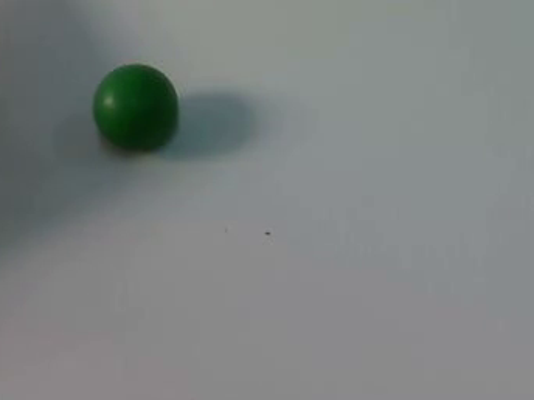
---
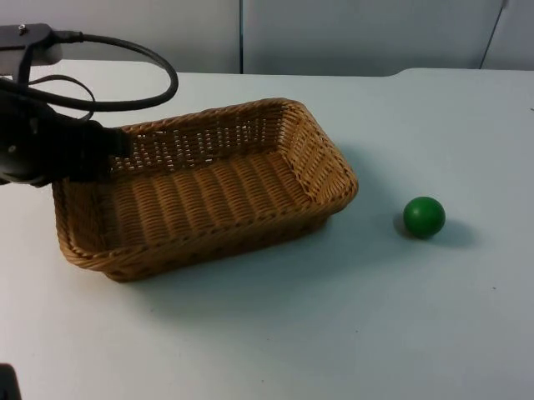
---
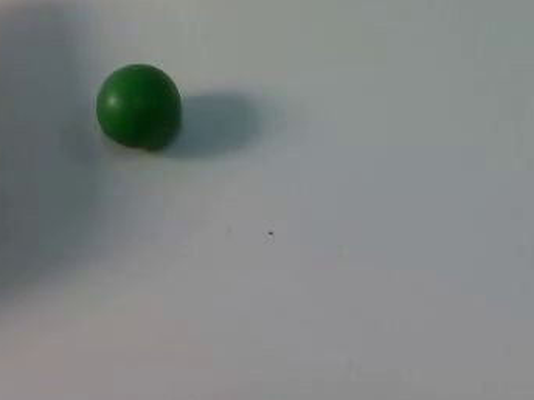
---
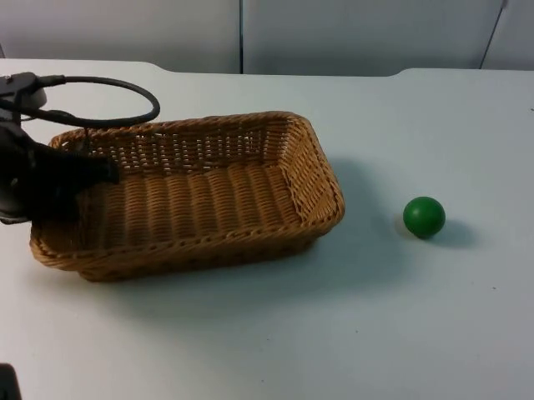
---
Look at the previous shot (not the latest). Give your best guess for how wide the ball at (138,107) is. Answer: ~1.7 in
